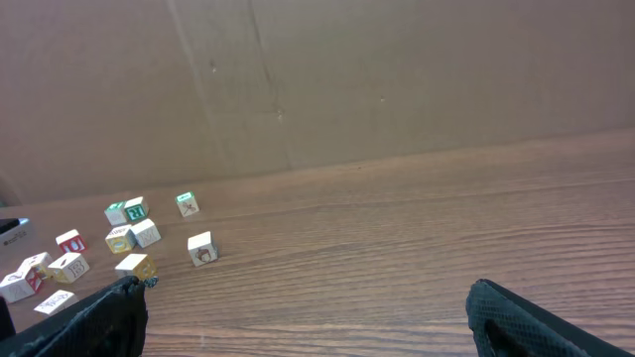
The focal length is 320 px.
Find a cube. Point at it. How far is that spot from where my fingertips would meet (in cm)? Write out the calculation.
Where the fingertips would meet: pixel (313, 295), depth ≈ 9.5 cm
Cube: pixel (201, 246), depth ≈ 41.7 cm
Forward = object depth - fingertip depth = 41.7 - 9.5 = 32.2 cm
Right of the fingertips ≈ -14.6 cm
Down from the fingertips ≈ 5.5 cm
Total distance = √(forward² + right² + down²) = √(32.2² + (-14.6)² + 5.5²) = 35.8 cm
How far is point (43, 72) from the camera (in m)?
0.649
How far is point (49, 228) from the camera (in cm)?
63.9
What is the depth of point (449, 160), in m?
0.553
